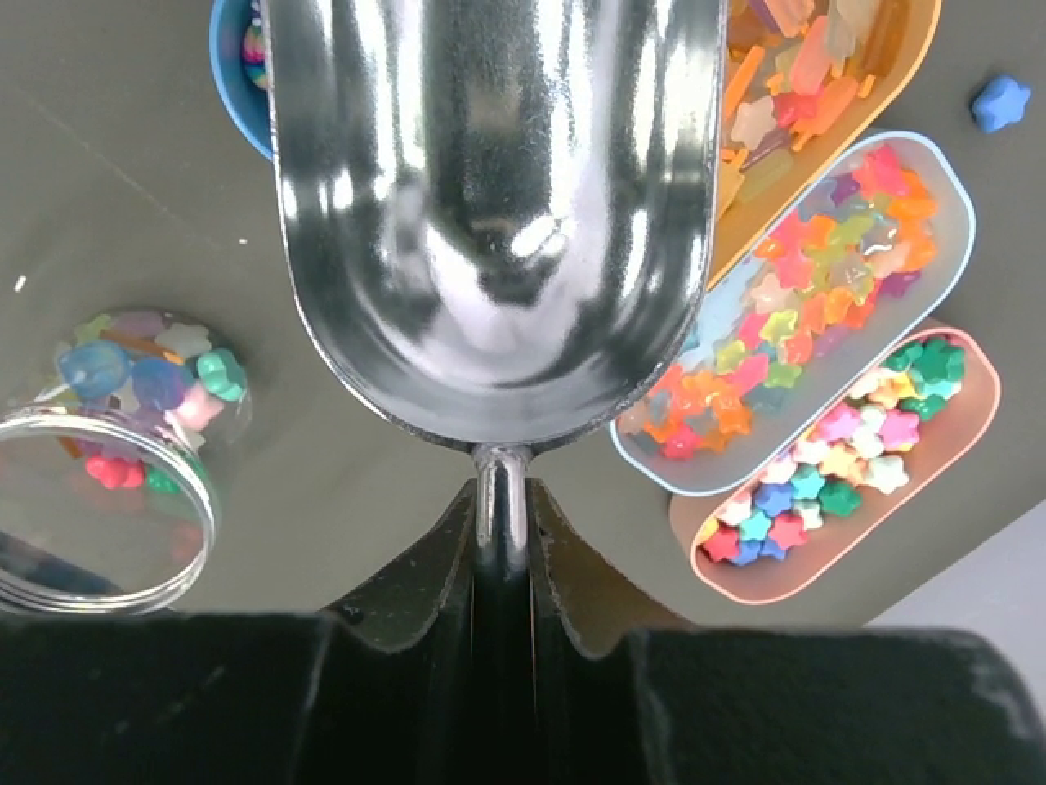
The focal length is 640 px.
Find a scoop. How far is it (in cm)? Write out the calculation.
Position in the image: (496, 164)
Edge pixels: (296, 298), (700, 298)
Apparent span = 700 - 296 = 404 px
Actual span: about 6.5 cm
Distance = focal length * actual span / apparent span = 640 * 6.5 / 404 = 10.3 cm
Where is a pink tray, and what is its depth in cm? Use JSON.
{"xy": [953, 432], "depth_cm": 35.9}
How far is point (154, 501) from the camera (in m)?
0.317
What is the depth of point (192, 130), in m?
0.243
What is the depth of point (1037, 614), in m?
0.472
